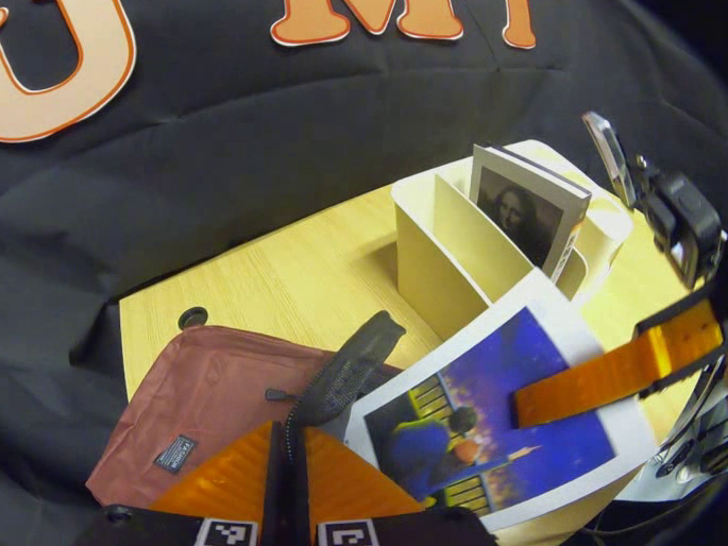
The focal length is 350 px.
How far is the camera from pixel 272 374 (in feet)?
1.081

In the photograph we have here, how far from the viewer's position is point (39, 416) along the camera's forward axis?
294 mm

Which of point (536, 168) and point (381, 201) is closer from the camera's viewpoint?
point (536, 168)

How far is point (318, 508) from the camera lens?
7.4 cm

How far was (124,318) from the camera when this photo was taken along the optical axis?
51.2 cm

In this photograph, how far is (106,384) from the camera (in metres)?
0.415

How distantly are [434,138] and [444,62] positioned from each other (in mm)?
197

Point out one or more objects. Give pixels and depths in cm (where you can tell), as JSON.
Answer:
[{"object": "portrait-cover book", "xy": [525, 210], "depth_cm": 37.4}, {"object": "blue-covered book", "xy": [481, 433]}, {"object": "maroon schoolbag", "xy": [206, 412], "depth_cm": 29.1}, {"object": "table", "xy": [281, 285], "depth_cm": 55.8}, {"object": "bookshelf", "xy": [441, 252], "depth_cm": 37.1}]

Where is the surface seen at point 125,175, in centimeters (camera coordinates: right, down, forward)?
(-33.0, -16.9, 38.4)

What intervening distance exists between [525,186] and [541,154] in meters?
0.238

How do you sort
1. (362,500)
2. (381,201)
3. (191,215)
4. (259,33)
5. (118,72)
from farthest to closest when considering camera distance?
(381,201) → (191,215) → (259,33) → (118,72) → (362,500)

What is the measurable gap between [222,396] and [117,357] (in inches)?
12.68

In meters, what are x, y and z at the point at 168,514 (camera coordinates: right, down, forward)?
(-0.043, 0.068, 0.053)

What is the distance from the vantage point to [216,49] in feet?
1.031

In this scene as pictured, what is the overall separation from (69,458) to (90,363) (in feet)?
0.659

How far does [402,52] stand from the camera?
0.461 metres

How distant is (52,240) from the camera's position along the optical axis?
1.199 ft

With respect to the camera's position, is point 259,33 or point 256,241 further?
point 256,241
